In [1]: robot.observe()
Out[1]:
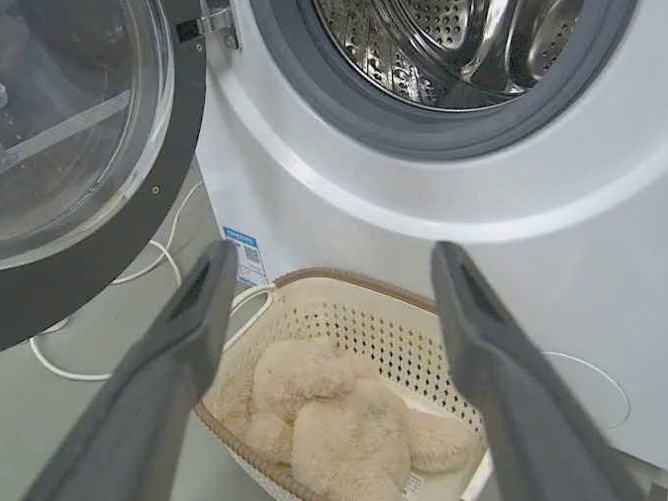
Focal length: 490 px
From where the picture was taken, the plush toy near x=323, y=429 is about 49.0 centimeters away.
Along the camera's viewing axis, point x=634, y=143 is 34.7 centimeters out.
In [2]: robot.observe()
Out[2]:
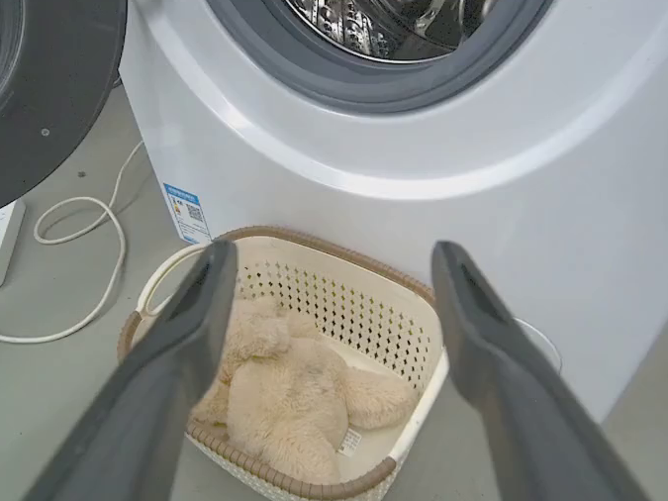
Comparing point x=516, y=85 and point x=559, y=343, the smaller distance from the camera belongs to point x=516, y=85.
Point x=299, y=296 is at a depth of 61.5 centimeters.
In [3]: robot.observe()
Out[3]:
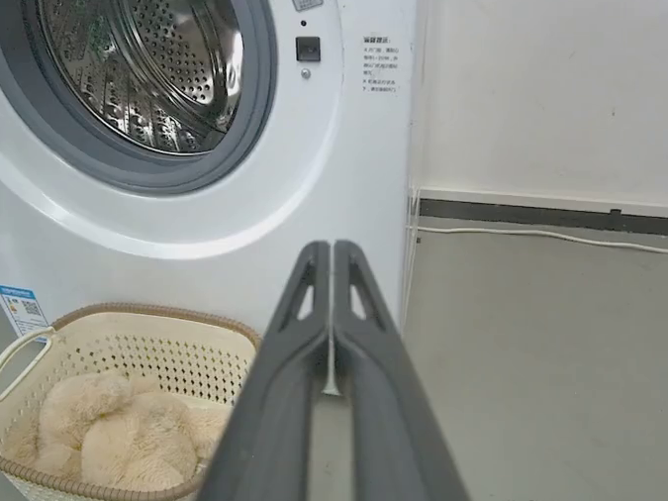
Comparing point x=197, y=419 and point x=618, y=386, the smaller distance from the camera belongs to point x=197, y=419.
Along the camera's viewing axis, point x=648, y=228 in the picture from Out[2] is 34.5 centimeters out.
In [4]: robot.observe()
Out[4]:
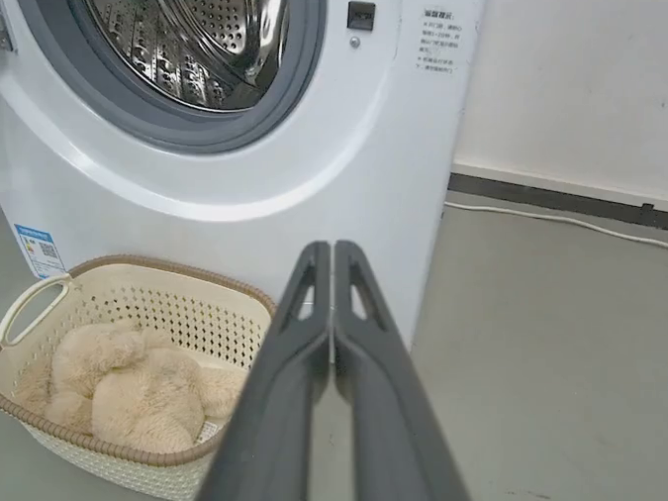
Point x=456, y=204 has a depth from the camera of 103.9 centimeters.
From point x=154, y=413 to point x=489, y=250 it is 65.6 centimeters.
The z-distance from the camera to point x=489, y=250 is 93.4 centimeters.
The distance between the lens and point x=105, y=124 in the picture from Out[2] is 114.3 centimeters.
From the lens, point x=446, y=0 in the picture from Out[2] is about 69.3 centimeters away.
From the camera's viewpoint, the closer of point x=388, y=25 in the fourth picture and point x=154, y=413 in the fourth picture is point x=388, y=25 in the fourth picture.
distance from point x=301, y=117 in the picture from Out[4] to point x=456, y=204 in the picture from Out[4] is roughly 63.7 centimeters
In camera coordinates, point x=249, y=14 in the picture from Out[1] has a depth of 48.3 centimeters.
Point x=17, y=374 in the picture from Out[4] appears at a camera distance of 54.9 centimeters.
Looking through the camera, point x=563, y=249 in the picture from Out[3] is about 99.8 centimeters away.
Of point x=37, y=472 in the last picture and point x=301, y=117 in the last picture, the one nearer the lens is point x=301, y=117 in the last picture.
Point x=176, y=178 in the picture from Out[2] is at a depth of 65.3 centimeters.
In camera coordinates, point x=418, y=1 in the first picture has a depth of 71.2 centimeters.
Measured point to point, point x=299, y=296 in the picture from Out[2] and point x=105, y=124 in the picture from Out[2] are 81.6 centimeters apart.
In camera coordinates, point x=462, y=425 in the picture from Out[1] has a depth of 54.0 centimeters.
